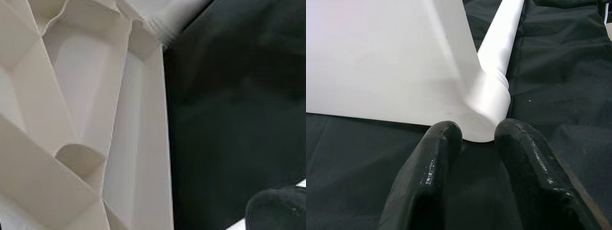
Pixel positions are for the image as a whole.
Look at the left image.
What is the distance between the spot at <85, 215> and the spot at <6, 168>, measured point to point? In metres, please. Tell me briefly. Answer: Measured point to point, the spot at <85, 215> and the spot at <6, 168> are 0.041 m apart.
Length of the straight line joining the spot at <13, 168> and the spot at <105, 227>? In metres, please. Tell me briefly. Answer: The Euclidean distance from the spot at <13, 168> to the spot at <105, 227> measures 0.045 m.
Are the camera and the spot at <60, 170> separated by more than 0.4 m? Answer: no
